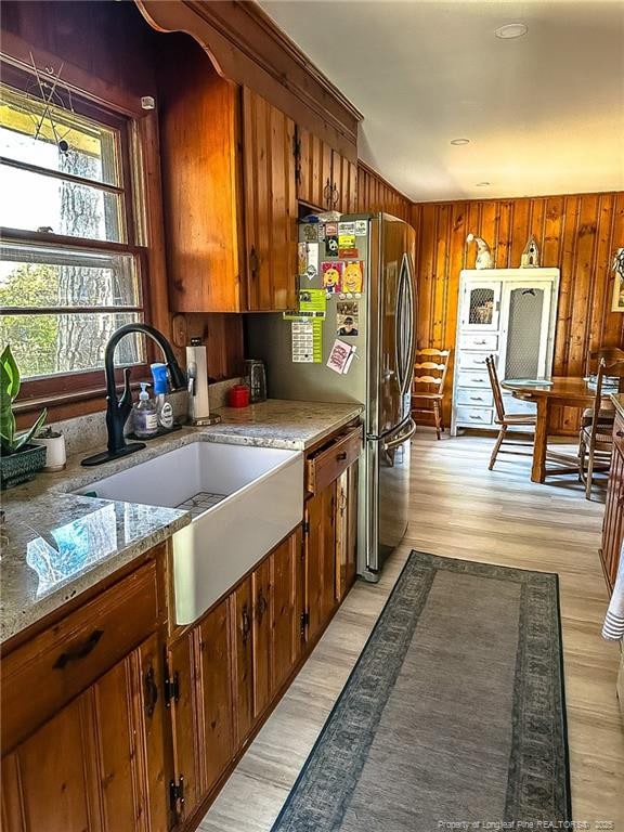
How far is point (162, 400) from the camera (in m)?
2.066
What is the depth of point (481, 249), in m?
5.770
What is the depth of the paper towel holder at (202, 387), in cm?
225.8
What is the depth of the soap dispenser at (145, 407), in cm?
199.6
